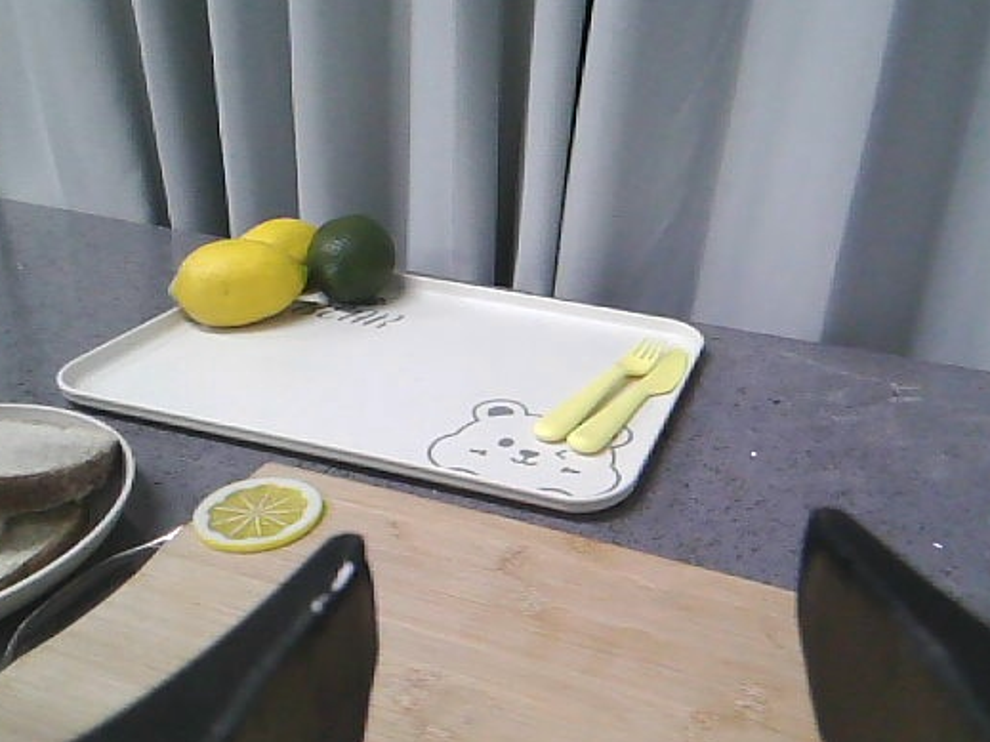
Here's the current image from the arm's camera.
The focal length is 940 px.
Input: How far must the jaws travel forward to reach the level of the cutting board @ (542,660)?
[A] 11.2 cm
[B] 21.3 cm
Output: B
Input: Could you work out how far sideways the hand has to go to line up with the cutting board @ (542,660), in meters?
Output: 0.018 m to the left
